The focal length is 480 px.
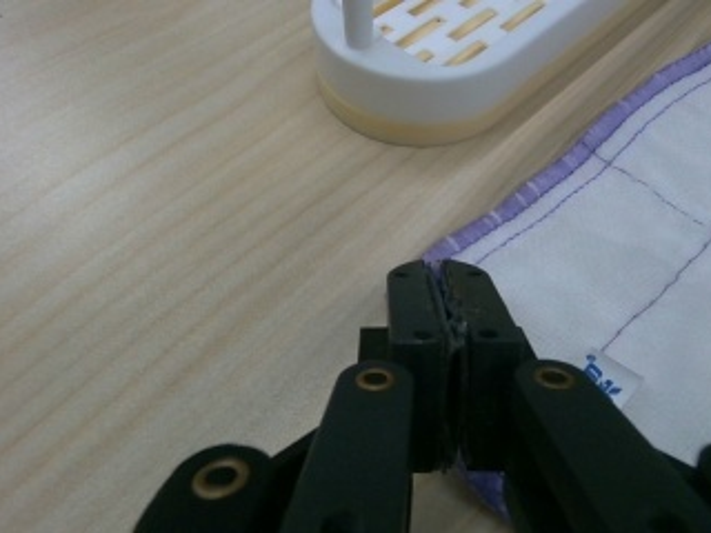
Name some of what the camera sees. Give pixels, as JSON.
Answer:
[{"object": "small white label", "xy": [607, 380]}]

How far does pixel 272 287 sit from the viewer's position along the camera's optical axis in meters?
0.12

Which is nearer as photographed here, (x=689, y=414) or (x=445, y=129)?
(x=689, y=414)

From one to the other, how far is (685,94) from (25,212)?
0.20 metres

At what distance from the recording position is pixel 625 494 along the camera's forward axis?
0.05 meters

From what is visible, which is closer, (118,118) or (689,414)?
(689,414)

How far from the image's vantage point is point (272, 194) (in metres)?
0.14

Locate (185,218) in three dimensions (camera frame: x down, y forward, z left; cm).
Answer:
(-1.3, 13.8, 4.7)

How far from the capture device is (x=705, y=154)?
0.14 meters

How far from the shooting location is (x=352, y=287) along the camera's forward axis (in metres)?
0.12

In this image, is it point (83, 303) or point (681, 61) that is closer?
point (83, 303)

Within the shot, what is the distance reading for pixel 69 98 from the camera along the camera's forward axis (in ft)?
0.55

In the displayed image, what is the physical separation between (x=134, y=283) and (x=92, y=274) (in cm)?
1.2

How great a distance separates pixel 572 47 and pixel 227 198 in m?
0.12

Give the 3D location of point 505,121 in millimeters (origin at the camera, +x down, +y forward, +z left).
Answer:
(-46, 148, -47)

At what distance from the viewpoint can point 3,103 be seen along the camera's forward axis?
16.7cm

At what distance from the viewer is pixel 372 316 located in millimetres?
119
